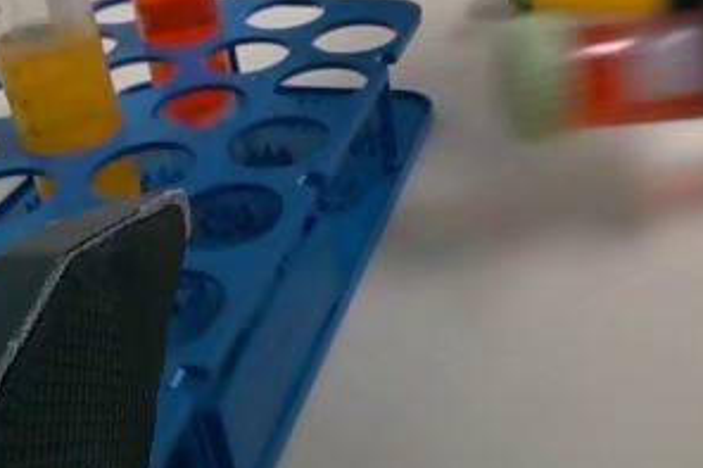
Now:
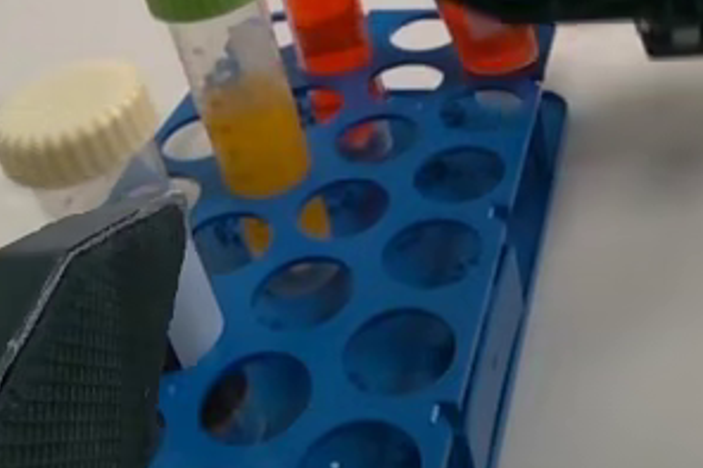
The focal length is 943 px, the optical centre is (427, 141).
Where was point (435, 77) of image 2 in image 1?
[280, 53]
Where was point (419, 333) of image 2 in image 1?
[192, 300]
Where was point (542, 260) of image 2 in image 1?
[378, 258]
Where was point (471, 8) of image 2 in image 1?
moved
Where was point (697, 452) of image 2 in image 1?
[511, 464]
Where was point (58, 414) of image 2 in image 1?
on the gripper
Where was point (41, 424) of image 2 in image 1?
on the gripper
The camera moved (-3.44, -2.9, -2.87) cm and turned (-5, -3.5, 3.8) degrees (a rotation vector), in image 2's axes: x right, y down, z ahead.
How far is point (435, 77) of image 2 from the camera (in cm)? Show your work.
Same point in image 1: (280, 53)
Lens distortion: small
Corrected for the turn = (280, 53) rotated by (5, 3.5, -3.8) degrees = (329, -22)
Shift in x = 329 − 435 = -106 px
Pixels from centre = 329 − 427 = -98 px
Depth = (focal length × move right − pixels from centre × move ahead) / shift = (943 × (-3.44) − (-98) × (-2.87)) / (-106) = (-3243.92 − 281.26) / (-106) = -3525.18 / (-106) = 33.3 cm
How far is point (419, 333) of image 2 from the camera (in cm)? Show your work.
Same point in image 1: (192, 300)
Lens distortion: small
Corrected for the turn = (192, 300) rotated by (5, 3.5, -3.8) degrees = (263, 228)
Shift in x = 263 − 419 = -156 px
Pixels from centre = 263 − 427 = -164 px
Depth = (focal length × move right − pixels from centre × move ahead) / shift = (943 × (-3.44) − (-164) × (-2.87)) / (-156) = (-3243.92 − 470.68) / (-156) = -3714.6 / (-156) = 23.8 cm
